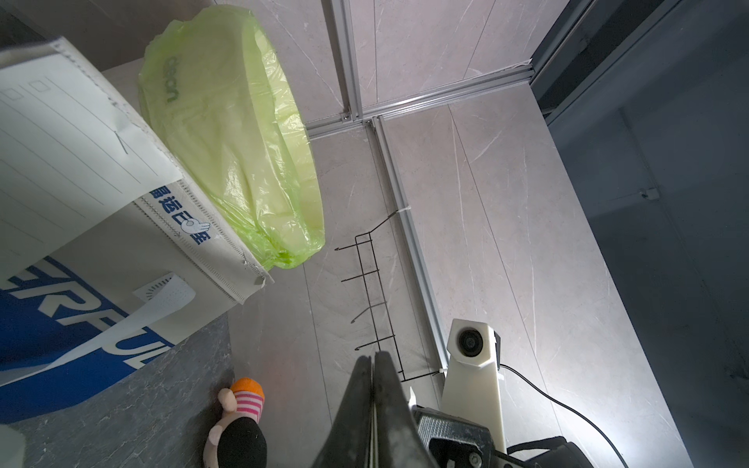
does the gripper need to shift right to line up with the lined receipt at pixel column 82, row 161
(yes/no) No
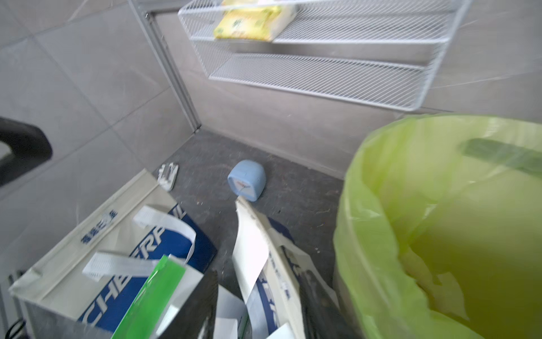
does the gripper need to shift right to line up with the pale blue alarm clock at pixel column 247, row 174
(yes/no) No
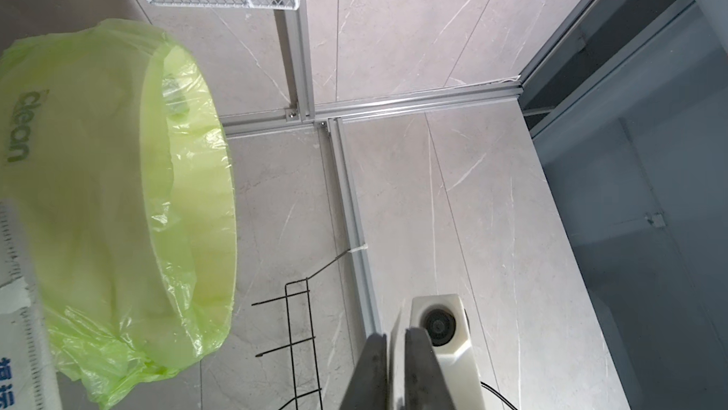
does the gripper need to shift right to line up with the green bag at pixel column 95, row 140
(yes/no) No
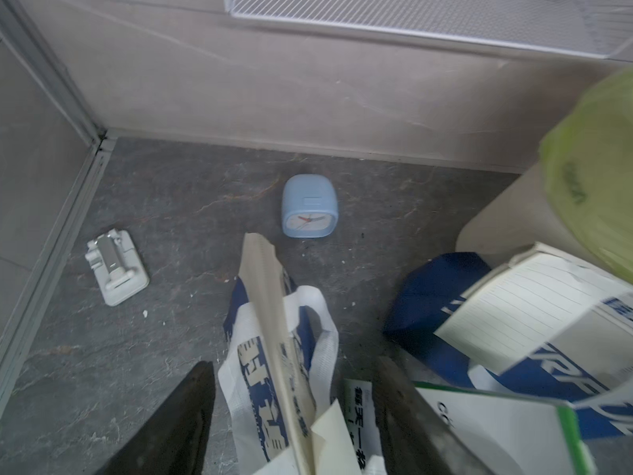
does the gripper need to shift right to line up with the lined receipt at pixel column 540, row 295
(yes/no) Yes
